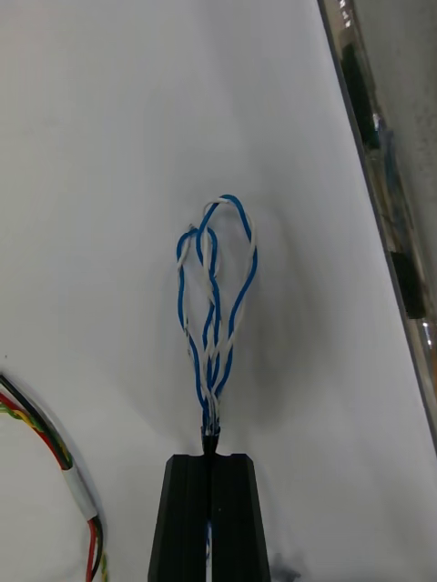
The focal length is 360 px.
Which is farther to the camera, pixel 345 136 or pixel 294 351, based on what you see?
pixel 294 351

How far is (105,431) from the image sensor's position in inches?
4.64

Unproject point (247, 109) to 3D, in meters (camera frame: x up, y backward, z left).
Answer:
(0.040, -0.079, -0.008)

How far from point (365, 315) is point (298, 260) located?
2.3 centimetres

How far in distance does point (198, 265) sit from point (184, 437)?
0.06m

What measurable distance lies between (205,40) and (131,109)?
0.02 m

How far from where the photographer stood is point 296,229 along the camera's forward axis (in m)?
0.09

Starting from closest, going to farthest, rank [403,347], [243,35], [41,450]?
[243,35], [403,347], [41,450]

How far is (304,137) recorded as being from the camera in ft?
0.26

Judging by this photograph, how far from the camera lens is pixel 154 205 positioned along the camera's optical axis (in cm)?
8.9

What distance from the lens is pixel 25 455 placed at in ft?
0.42

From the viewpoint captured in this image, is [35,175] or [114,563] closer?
[35,175]

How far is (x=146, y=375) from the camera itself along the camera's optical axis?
0.353 feet

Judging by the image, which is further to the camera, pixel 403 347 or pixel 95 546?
pixel 95 546

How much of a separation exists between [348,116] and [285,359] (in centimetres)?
6.2

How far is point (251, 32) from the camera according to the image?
73 millimetres

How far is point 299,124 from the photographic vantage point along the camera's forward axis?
3.09 inches

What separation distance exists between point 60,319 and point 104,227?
0.104ft

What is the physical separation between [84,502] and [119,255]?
95mm

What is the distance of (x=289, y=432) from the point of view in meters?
0.11

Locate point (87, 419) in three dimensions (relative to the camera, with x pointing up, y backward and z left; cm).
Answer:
(-4.2, -11.7, 4.0)

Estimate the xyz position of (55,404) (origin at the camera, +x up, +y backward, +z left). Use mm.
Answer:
(-37, -116, 50)

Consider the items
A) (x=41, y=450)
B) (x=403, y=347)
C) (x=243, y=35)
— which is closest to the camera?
(x=243, y=35)
